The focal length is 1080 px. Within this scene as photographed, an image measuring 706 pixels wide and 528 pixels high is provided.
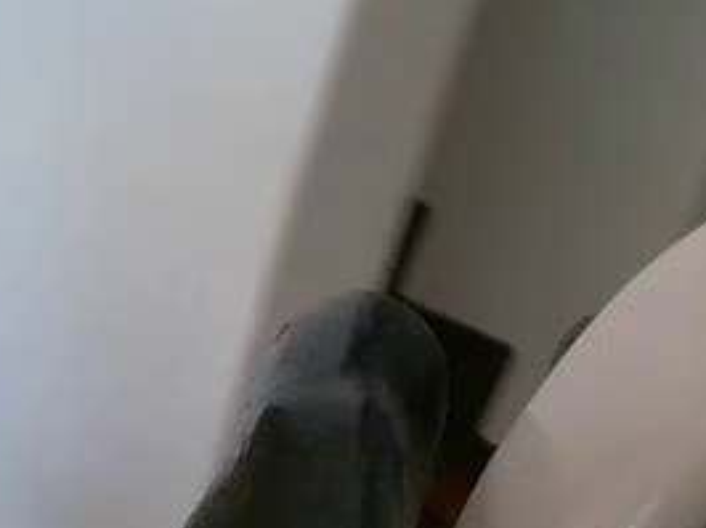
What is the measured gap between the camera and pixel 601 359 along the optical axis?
70 mm

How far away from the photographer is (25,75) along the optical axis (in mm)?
787

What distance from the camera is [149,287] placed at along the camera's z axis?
2.430 feet

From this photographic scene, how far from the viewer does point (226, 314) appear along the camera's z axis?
0.711 meters

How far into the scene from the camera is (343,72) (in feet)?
2.168

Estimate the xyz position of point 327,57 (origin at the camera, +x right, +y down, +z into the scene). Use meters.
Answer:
(-0.016, -0.124, 0.656)

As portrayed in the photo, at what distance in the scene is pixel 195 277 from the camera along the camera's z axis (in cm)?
72.1

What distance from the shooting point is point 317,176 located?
683mm

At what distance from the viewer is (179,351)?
0.732m

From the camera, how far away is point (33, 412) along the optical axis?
0.803m
